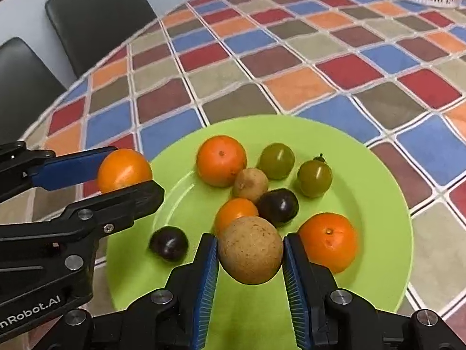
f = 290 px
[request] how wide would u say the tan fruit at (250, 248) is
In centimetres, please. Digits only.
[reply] 2.5
